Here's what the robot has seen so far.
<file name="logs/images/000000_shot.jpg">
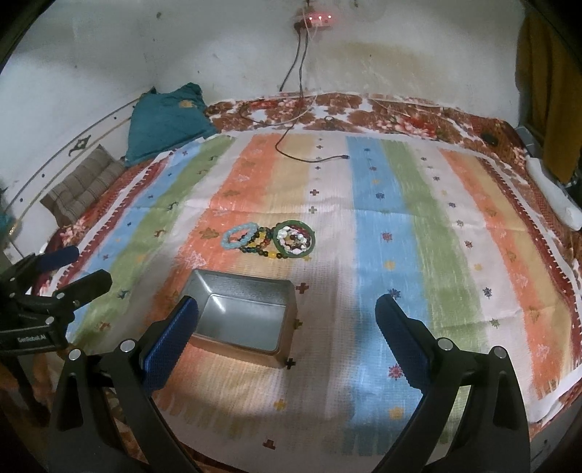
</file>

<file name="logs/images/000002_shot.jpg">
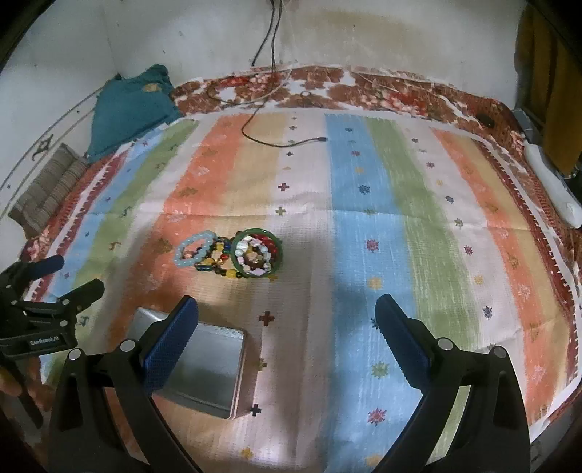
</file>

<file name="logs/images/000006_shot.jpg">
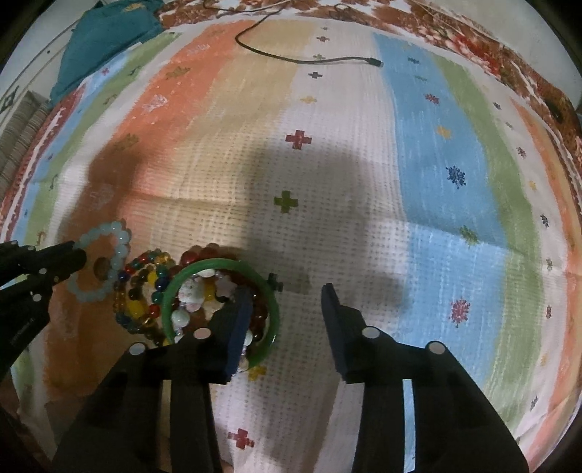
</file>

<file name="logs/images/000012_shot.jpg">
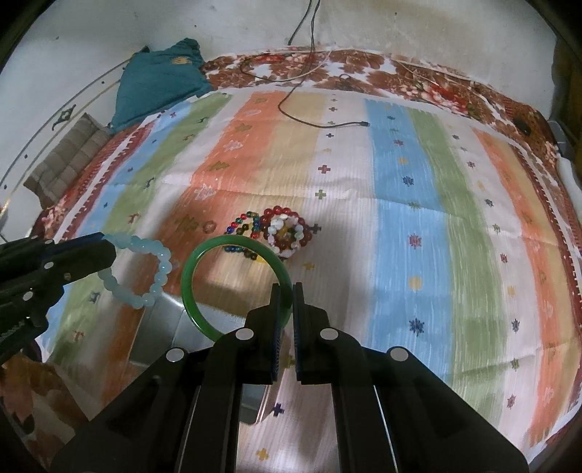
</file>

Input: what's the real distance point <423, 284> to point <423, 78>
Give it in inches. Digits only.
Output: 29.8
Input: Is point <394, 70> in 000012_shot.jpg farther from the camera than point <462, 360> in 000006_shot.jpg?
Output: Yes
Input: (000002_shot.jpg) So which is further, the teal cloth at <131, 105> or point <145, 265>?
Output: teal cloth at <131, 105>
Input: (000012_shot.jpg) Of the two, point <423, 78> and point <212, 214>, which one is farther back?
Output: point <423, 78>
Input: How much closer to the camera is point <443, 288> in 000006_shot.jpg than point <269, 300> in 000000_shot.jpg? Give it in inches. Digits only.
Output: 6.6
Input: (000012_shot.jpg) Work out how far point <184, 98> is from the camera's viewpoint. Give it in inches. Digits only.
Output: 23.0
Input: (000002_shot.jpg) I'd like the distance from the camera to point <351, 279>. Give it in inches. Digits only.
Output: 11.1
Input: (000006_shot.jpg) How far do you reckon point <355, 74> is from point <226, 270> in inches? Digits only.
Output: 9.7
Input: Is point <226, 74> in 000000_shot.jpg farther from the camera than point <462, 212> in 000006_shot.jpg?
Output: Yes
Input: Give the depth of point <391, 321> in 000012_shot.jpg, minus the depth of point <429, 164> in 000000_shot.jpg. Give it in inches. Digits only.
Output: -12.7
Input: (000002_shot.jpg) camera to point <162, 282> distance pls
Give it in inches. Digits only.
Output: 11.3
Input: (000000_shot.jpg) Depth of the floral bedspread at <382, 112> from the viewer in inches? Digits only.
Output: 29.9
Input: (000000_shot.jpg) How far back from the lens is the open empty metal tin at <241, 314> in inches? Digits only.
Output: 11.6
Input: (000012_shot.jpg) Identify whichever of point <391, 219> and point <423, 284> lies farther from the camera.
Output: point <391, 219>
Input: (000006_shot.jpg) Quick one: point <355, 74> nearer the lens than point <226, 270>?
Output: No
